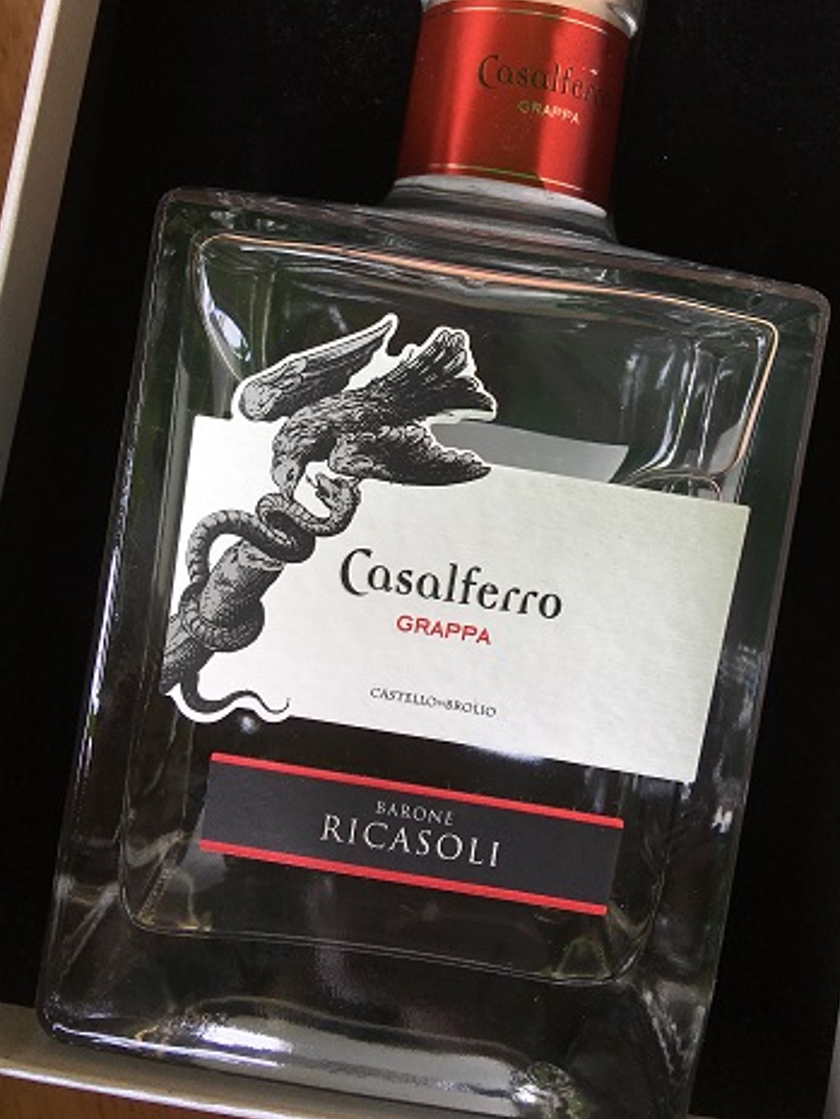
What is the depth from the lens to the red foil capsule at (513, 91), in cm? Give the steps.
Opposite edges: (411, 82), (620, 112)
True size across the view: about 3.5 cm
Size in pixels = sqrt((620 - 411)^2 + (112 - 82)^2) = 211 px
Focal length: about 1210 px
Distance from the camera = focal length * true size / size in pixels = 1210 * 3.5 / 211 = 20.1 cm
